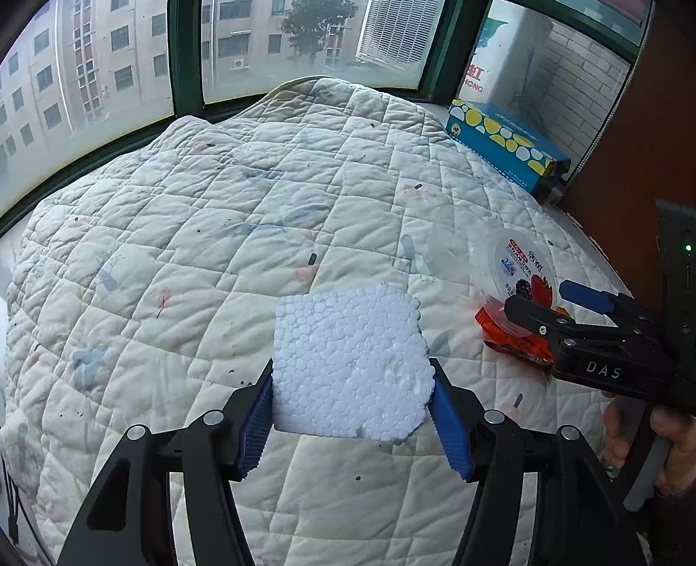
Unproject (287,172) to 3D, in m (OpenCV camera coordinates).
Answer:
(-0.073, -0.135, 0.316)

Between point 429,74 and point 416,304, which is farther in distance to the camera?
point 429,74

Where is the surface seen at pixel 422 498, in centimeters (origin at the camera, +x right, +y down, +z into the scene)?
(5.0, 14.3, 14.1)

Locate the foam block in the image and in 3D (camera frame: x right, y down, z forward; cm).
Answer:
(352, 366), at (0.2, 3.1, 10.2)

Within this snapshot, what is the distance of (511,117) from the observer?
1.475 ft

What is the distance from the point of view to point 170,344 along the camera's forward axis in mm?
178

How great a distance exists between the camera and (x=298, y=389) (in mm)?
99

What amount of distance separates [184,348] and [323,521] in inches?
6.13

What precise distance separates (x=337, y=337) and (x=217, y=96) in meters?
0.542

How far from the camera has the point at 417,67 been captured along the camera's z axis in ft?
1.866

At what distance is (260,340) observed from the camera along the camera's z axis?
0.194m

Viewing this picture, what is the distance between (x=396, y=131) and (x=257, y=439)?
19.41 inches

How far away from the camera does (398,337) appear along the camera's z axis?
4.20 inches

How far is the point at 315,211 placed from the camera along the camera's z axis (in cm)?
28.2

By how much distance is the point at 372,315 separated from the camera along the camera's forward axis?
11.2 cm

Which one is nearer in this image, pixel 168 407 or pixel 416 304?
pixel 416 304

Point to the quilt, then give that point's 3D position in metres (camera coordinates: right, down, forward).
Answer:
(216, 239), at (-0.125, -0.042, 0.242)

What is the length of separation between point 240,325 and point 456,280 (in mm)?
197

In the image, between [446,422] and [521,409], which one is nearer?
[446,422]
